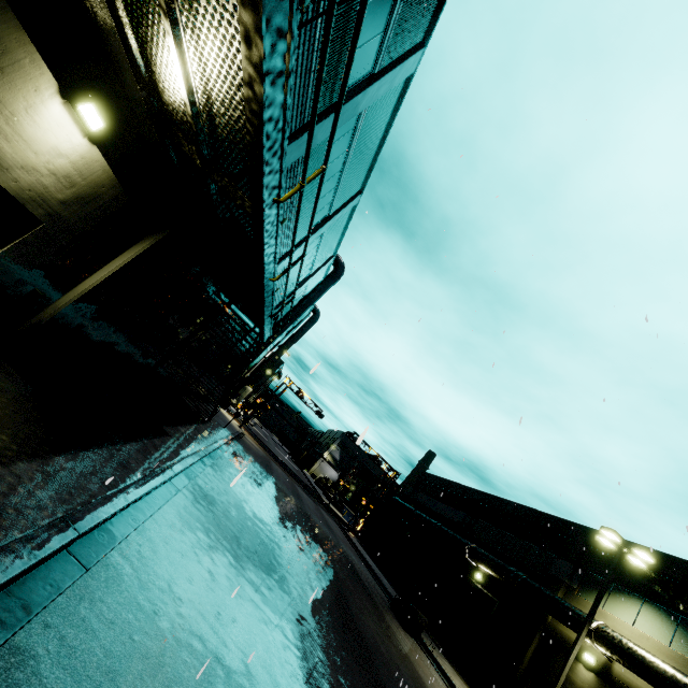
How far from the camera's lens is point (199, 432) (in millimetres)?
16844

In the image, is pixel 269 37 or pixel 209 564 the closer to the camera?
pixel 269 37

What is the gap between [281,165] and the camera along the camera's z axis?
4391 millimetres

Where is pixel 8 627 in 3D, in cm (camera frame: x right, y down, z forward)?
(-303, 256, 310)

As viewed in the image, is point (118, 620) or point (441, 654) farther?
point (441, 654)

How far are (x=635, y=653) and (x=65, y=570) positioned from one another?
20262mm

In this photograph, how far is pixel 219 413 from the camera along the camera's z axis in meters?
33.5

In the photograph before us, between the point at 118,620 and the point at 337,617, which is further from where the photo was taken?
the point at 337,617

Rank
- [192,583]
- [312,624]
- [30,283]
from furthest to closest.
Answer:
[312,624]
[30,283]
[192,583]

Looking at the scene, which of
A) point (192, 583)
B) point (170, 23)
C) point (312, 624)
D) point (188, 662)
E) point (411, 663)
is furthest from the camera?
point (411, 663)

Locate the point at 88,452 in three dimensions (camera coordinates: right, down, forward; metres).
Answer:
(-4.80, 2.03, 6.46)

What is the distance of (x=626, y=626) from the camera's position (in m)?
15.9

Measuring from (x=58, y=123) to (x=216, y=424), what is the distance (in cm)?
2233

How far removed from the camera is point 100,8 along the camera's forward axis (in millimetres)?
4355

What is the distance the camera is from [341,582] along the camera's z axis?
1600cm

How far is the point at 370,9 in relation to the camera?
8.59 meters

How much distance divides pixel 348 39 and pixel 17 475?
36.5 feet

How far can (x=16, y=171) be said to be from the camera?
5031 mm

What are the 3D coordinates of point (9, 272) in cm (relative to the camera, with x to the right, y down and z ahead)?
(-602, -129, 618)

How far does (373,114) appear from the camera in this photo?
13.1 meters

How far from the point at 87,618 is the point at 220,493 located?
344 inches

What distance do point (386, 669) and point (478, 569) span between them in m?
17.3

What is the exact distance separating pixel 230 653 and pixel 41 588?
10.5ft
